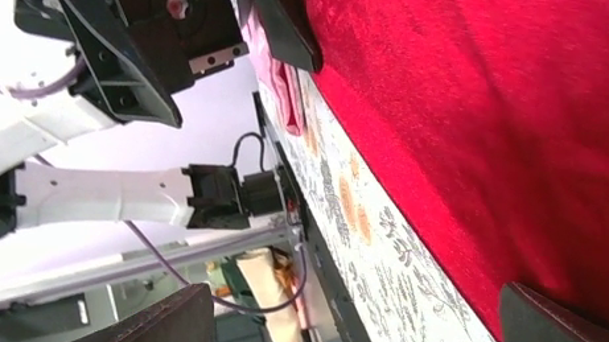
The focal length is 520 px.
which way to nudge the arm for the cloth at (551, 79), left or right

right

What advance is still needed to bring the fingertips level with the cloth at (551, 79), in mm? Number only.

14

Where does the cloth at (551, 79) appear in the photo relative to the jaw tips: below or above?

above

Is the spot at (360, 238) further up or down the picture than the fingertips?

up

